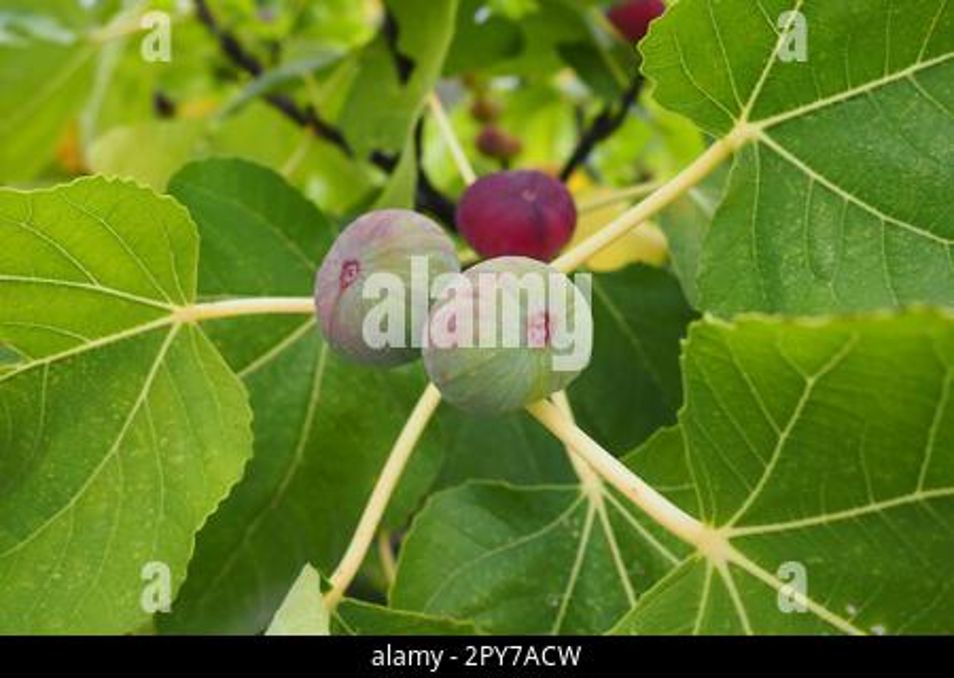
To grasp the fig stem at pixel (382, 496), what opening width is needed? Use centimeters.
Around 0.5 centimeters
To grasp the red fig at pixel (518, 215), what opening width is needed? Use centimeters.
Around 3.8 centimeters
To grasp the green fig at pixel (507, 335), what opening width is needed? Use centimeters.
Around 4.5 centimeters
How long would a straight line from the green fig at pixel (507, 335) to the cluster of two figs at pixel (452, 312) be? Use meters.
Around 0.016 meters
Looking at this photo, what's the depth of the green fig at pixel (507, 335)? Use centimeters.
Around 52.3 centimeters
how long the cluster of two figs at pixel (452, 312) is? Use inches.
Around 2.9 inches
